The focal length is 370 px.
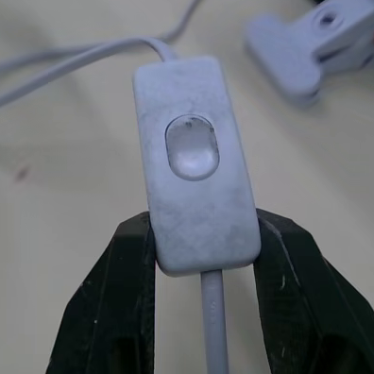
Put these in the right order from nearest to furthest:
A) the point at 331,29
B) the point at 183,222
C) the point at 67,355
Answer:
the point at 67,355 → the point at 183,222 → the point at 331,29

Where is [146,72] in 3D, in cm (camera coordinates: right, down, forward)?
(-1.0, -3.0, 9.5)

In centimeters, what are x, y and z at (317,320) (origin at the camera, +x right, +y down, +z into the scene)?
(2.1, 2.2, 6.2)

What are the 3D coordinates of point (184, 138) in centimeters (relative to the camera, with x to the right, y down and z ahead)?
(-0.1, -1.2, 9.0)

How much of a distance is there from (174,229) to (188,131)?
0.079ft

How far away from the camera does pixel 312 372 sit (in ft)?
0.208

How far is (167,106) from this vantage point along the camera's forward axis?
9.2 centimetres

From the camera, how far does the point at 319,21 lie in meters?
0.217

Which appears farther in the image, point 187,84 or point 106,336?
point 187,84

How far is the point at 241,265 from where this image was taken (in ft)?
0.273

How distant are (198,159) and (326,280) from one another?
3.8 centimetres

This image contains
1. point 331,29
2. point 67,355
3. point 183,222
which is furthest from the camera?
point 331,29

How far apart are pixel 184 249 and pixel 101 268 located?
0.020 metres

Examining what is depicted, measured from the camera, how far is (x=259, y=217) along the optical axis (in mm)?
89

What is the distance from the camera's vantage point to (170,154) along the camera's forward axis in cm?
8.9

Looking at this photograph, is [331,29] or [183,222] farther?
[331,29]

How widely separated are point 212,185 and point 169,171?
0.011 metres

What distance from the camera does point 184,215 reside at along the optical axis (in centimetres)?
8.4

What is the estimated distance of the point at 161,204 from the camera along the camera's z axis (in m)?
0.085

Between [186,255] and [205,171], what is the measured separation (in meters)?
0.020

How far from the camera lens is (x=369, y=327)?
62mm

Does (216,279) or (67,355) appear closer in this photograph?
(67,355)
